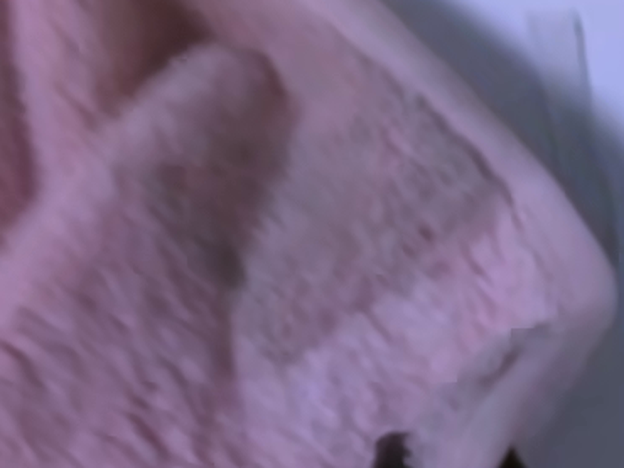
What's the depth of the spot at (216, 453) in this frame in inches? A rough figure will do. 6 inches
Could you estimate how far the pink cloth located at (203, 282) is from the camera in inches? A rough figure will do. 6 inches
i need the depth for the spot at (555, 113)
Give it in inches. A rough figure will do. 6 inches
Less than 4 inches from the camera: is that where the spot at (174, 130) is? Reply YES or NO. NO
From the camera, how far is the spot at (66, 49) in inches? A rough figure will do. 6 inches
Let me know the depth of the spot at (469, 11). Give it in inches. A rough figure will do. 7 inches
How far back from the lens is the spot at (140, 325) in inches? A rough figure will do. 6 inches
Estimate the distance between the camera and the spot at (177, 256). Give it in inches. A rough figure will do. 6 inches
